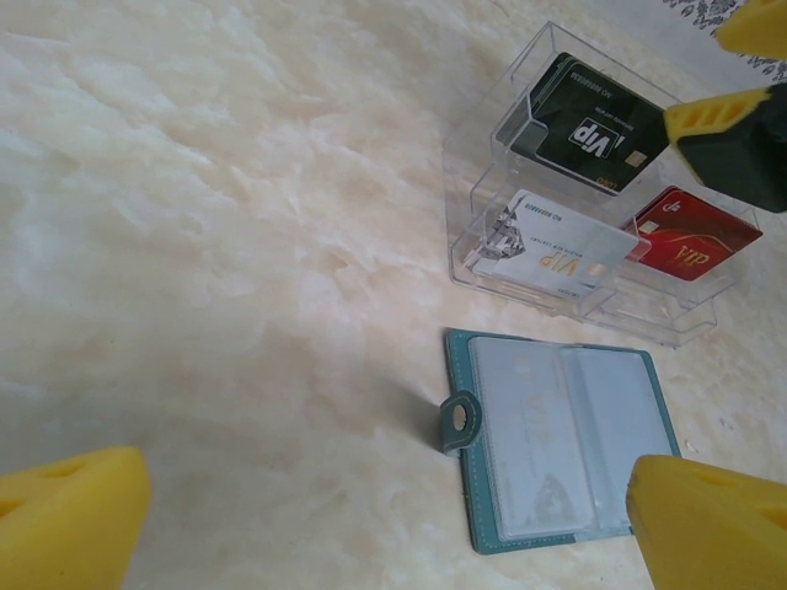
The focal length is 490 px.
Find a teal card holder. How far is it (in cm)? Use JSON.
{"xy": [560, 436], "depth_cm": 24.4}
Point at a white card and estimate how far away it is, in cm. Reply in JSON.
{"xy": [553, 240], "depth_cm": 26.8}
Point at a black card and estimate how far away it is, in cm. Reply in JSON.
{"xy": [584, 123], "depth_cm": 24.7}
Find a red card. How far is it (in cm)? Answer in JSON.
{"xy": [689, 234], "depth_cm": 29.5}
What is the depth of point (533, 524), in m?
0.217
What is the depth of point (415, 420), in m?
0.221
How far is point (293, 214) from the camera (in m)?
0.238
